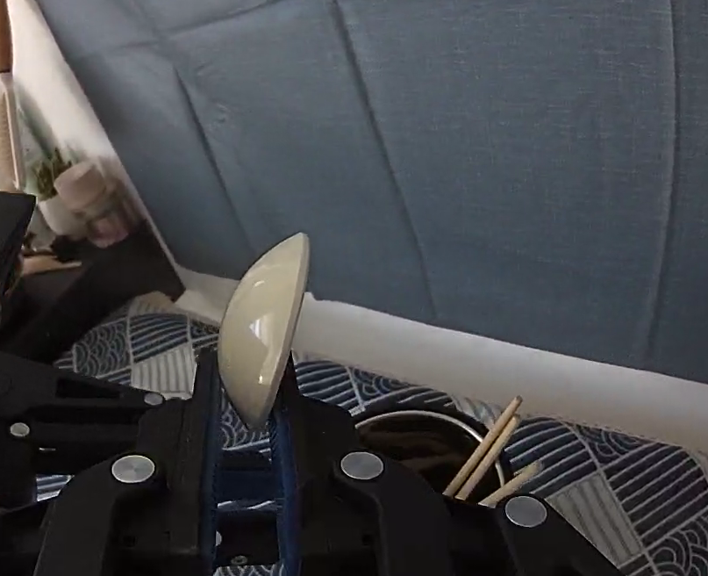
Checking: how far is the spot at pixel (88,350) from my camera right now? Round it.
Around 23 inches.

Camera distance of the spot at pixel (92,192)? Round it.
Looks like 24 inches.

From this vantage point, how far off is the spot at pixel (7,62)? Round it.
About 18 inches from the camera.

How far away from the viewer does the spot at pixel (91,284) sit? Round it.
About 24 inches.

